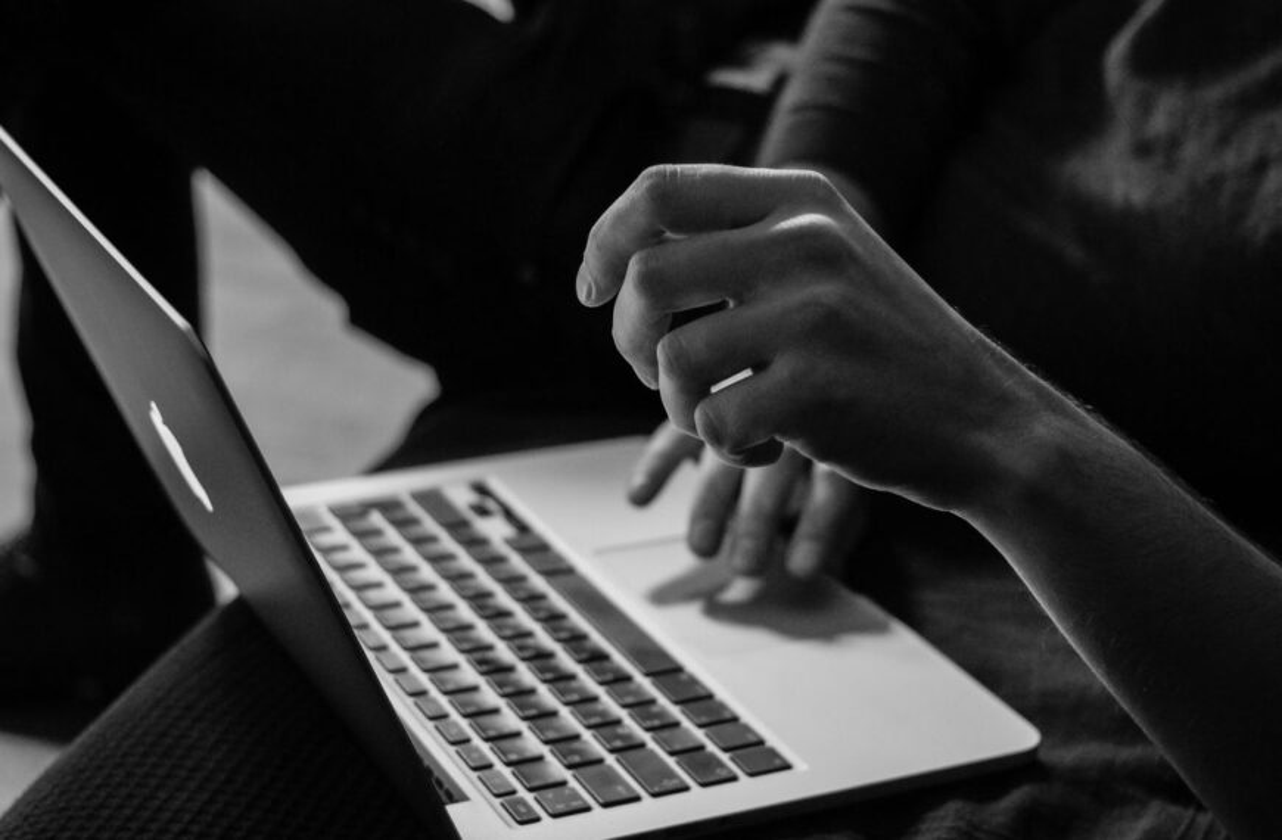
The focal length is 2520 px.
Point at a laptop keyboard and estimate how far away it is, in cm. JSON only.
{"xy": [526, 660], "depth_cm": 100.4}
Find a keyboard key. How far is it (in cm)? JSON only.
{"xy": [613, 625], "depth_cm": 103.7}
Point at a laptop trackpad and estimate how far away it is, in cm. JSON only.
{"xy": [733, 602], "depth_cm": 107.8}
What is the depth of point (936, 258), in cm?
117.4
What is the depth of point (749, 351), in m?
0.83
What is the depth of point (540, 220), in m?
1.29
